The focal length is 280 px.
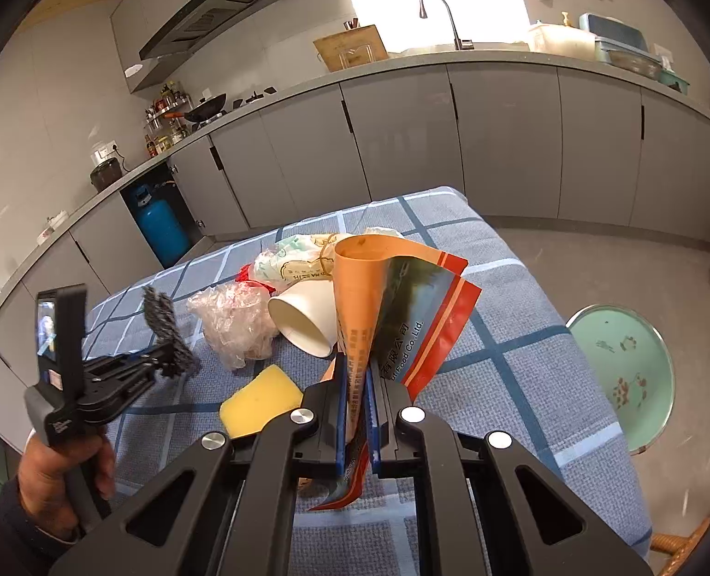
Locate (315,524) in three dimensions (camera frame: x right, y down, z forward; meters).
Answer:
(-0.026, 0.156, 0.137)

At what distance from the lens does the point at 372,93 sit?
912 mm

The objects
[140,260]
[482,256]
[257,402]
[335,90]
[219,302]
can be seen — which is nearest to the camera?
[257,402]

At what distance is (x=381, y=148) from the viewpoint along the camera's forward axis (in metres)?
1.073

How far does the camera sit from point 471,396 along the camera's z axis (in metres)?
0.187

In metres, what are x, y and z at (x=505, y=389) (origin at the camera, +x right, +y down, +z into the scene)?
(0.112, 0.075, 0.181)

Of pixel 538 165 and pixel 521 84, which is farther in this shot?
pixel 538 165

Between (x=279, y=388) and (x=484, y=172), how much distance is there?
3.651 feet

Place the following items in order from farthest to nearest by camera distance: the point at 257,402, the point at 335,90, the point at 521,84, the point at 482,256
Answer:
the point at 335,90 → the point at 521,84 → the point at 482,256 → the point at 257,402

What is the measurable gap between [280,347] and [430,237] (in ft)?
0.741

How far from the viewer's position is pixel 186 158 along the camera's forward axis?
4.575 feet

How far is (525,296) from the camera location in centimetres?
24.1

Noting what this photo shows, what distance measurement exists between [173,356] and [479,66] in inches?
45.40

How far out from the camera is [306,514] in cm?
14.5

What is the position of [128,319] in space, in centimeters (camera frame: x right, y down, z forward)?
(-42.8, 5.8, 41.1)

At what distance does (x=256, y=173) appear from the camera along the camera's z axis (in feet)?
4.448

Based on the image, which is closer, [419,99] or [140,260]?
[419,99]

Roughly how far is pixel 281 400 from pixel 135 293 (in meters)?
0.520

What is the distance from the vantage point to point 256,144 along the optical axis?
1229 millimetres

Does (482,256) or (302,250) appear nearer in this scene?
(302,250)

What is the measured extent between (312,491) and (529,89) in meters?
1.193

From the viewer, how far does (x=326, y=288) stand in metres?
0.242

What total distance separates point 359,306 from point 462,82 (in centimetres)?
107.3
